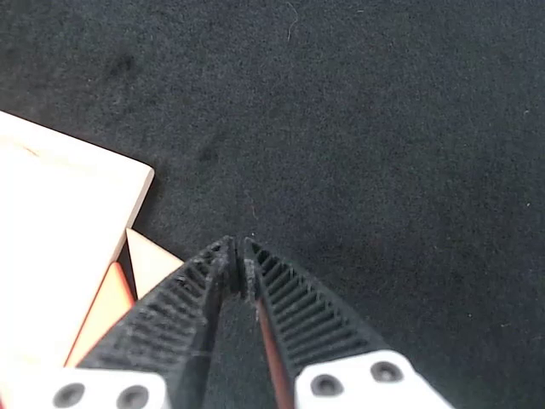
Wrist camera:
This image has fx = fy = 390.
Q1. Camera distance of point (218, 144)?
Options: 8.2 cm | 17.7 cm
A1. 17.7 cm

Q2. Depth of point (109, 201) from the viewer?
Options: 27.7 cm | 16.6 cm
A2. 16.6 cm

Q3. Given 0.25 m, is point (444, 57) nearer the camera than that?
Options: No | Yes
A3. Yes

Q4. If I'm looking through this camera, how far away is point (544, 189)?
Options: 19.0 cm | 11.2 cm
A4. 19.0 cm

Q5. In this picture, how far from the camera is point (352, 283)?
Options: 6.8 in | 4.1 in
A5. 6.8 in

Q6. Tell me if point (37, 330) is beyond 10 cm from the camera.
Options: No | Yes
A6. Yes

